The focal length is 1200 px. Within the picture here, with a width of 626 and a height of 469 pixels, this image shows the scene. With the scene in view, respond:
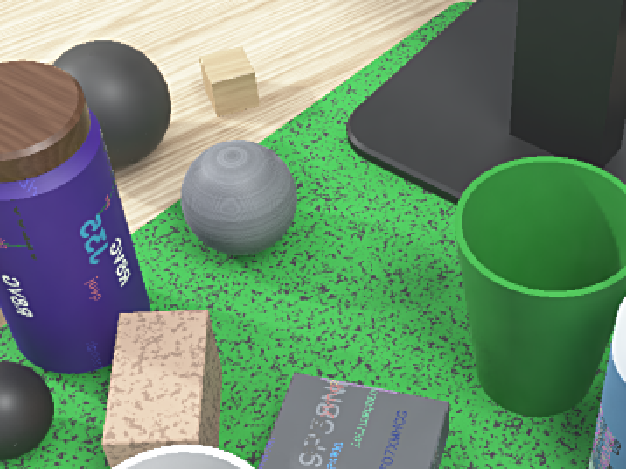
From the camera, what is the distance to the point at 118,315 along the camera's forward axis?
550mm

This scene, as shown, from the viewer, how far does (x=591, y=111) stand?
59.6 centimetres

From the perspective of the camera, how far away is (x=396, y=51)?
0.718 metres

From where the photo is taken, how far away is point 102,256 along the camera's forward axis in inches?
20.57

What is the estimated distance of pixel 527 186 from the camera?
51.3cm

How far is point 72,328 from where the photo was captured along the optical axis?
54.0 centimetres

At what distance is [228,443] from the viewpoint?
1.761 ft

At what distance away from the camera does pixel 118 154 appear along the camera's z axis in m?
0.632
